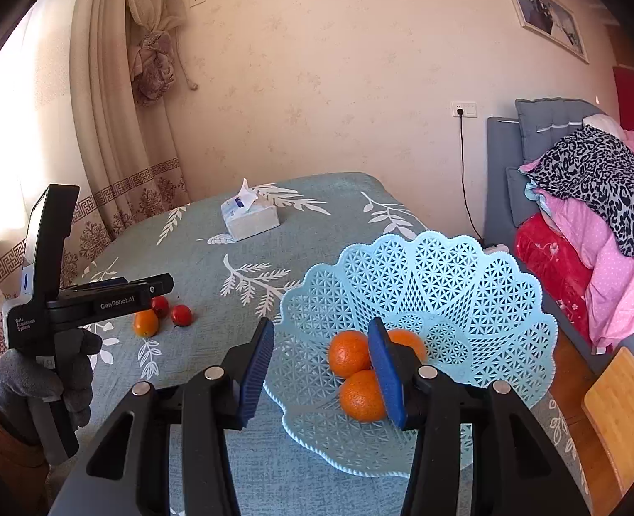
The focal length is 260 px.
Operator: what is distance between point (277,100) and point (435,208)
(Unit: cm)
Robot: Just about 101.8 cm.
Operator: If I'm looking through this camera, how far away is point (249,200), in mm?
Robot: Approximately 445 mm.
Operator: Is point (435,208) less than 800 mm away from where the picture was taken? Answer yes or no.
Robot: no
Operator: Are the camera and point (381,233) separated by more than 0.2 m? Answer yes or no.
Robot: yes
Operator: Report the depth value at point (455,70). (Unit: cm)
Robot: The depth is 94.6 cm.
